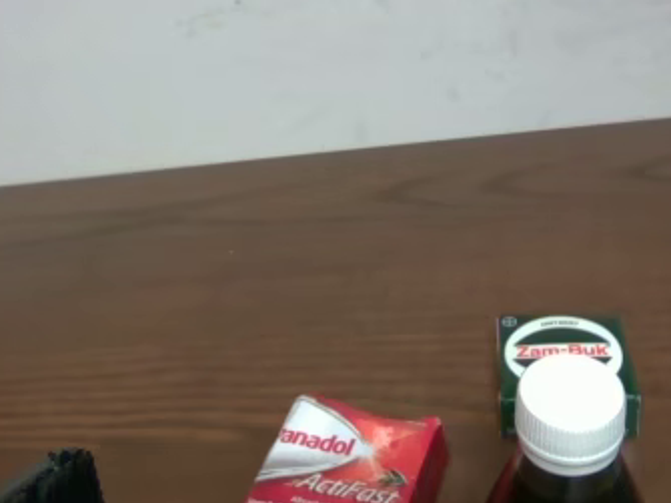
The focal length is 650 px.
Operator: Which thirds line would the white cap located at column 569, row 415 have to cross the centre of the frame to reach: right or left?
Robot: left
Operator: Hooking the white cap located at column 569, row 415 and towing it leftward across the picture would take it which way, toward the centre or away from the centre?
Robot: toward the centre
